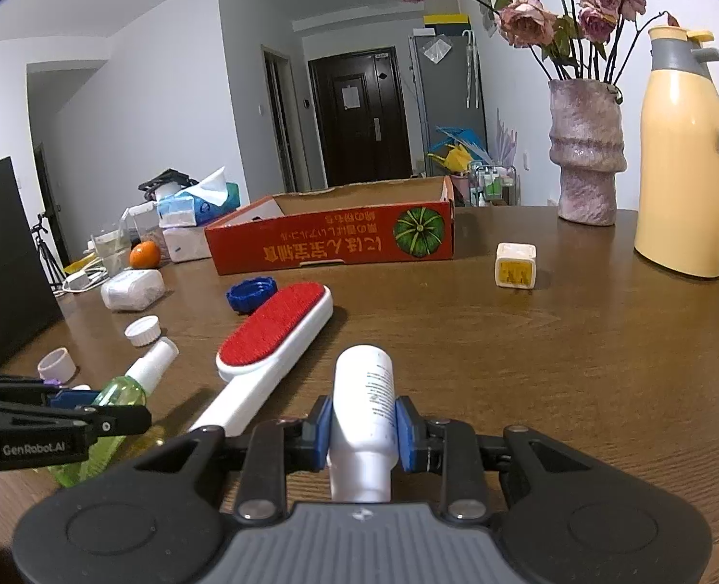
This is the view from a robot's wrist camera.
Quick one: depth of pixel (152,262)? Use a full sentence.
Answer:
Along the camera's viewing axis, pixel (152,262) is 0.60 m out.
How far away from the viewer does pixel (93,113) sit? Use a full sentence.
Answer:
In camera coordinates, pixel (93,113) has a depth of 2.58 m.
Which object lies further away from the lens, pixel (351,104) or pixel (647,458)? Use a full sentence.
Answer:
In terms of distance to the camera, between pixel (351,104) and pixel (647,458) the larger belongs to pixel (351,104).
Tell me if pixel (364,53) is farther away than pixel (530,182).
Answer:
yes
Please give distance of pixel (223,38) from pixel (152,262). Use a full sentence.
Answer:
The straight-line distance between pixel (223,38) and pixel (152,262) is 2.73 m.
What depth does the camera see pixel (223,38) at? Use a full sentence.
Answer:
The camera depth at pixel (223,38) is 2.25 m.
